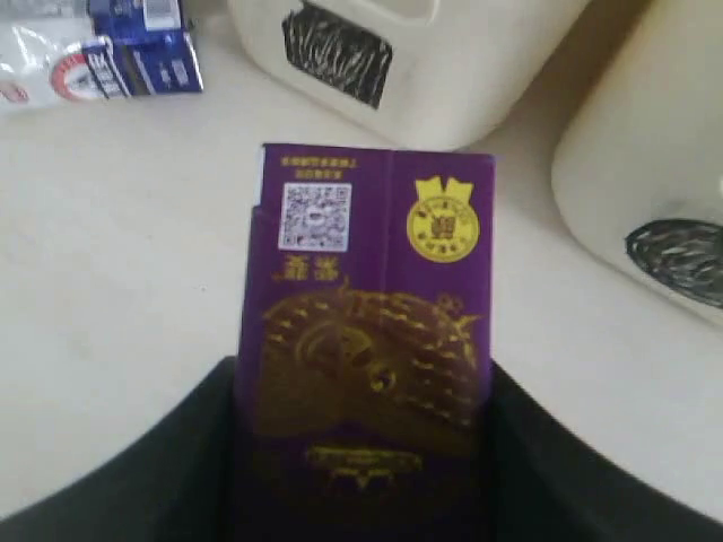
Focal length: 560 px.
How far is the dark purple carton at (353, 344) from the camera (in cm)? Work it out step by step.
Real size ≈ 4.2 cm
Opposite edges: (240, 342), (489, 347)
Size in pixels = √((489 − 240)² + (347 − 342)²) = 249 px
Distance = focal length × real size / size in pixels = 560 × 4.2 / 249 = 9.4 cm
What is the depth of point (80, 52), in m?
0.249
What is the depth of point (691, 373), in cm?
26.2
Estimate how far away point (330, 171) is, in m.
0.099
